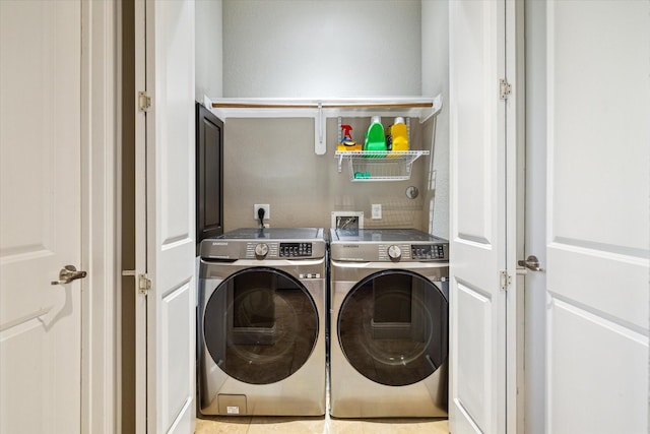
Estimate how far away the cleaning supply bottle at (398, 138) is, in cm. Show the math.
Opposite edges: (397, 116), (399, 154)
True size ≈ 24.0 cm
Apparent size = sqrt((399 - 397)^2 + (154 - 116)^2) = 38 px
Focal length ≈ 340 px
Distance from the camera = focal length * true size / apparent size = 340 * 24.0 / 38 = 214.7 cm
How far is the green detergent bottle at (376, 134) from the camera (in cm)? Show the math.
Opposite edges: (375, 116), (375, 157)
True size ≈ 26.0 cm
Apparent size = 157 - 116 = 41 px
Distance from the camera = focal length * true size / apparent size = 340 * 26.0 / 41 = 215.6 cm
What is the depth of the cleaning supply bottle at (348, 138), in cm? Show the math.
Opposite edges: (349, 124), (349, 151)
True size ≈ 17.6 cm
Apparent size = 151 - 124 = 27 px
Distance from the camera = focal length * true size / apparent size = 340 * 17.6 / 27 = 221.6 cm
